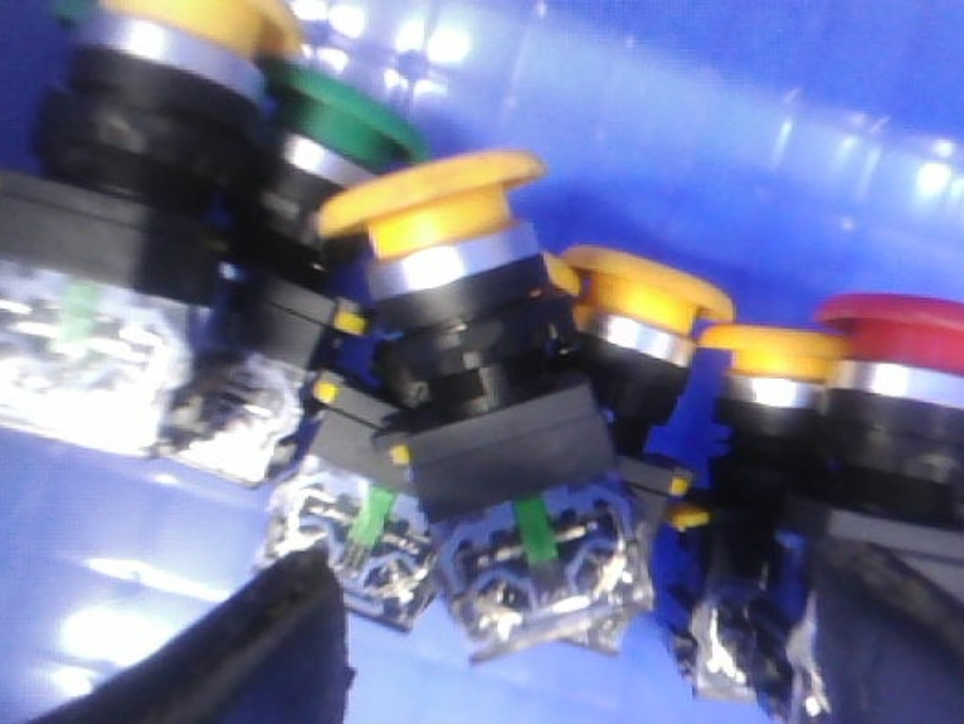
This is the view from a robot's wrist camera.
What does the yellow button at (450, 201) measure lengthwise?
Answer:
1.4 in, roughly.
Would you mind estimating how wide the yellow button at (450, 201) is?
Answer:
The yellow button at (450, 201): about 0.5 in.
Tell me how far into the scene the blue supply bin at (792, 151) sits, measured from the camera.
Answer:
Depth: 8.3 in.
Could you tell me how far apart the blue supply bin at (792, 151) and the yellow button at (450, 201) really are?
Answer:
Looks like 4.1 in.
